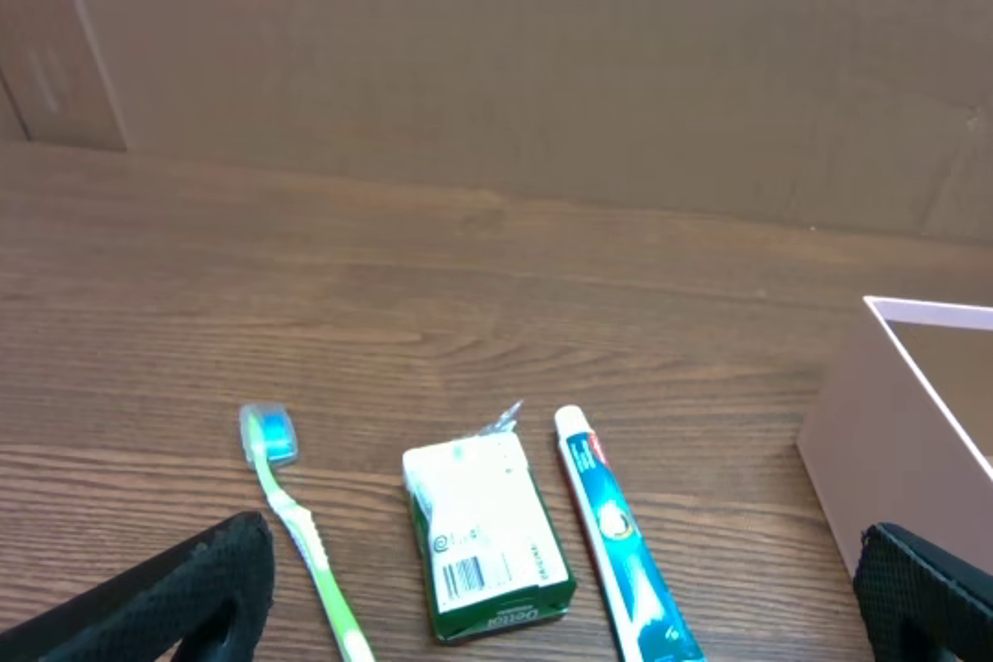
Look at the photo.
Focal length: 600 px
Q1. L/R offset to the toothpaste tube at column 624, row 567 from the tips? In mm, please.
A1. Right 24 millimetres.

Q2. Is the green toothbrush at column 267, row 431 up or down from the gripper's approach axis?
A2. Down.

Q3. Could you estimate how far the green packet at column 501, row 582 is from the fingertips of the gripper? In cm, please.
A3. Approx. 15 centimetres.

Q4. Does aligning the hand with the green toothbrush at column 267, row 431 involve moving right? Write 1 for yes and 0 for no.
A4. 0

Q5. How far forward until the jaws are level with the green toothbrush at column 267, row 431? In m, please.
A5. Approx. 0.18 metres.

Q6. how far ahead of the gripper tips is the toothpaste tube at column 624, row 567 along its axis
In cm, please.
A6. Approx. 11 centimetres.

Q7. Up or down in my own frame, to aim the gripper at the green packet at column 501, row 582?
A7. Down.

